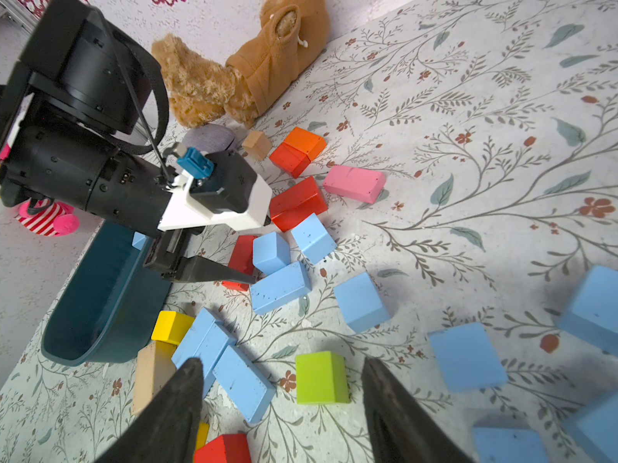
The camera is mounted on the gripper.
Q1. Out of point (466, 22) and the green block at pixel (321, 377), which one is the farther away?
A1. point (466, 22)

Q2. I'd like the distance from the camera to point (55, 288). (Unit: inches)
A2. 22.0 in

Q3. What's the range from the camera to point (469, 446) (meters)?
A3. 0.166 m

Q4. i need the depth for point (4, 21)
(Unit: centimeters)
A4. 49.3 cm

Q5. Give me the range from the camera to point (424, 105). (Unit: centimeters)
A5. 30.5 cm

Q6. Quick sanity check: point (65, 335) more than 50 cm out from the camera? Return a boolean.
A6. false

